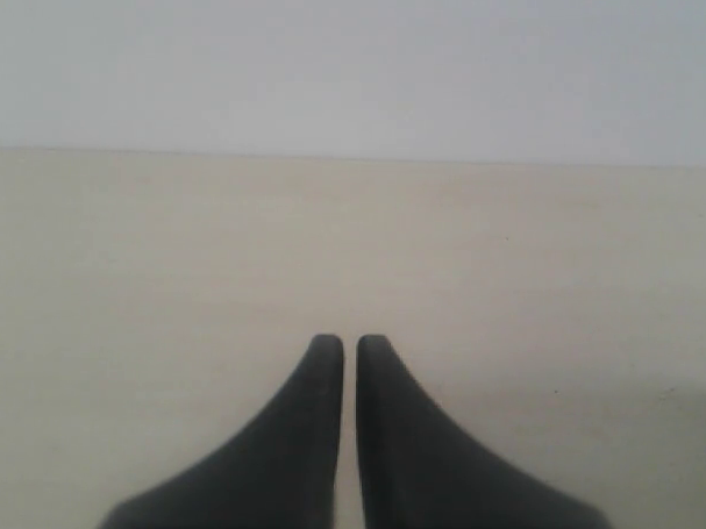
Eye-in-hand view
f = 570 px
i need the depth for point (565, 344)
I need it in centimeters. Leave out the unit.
42.2
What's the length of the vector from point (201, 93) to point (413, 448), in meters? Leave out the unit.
0.645
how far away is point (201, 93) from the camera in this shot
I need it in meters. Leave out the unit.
0.653
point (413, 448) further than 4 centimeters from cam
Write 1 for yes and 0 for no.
1
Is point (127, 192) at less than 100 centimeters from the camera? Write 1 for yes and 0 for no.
1
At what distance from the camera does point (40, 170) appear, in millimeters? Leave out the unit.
652
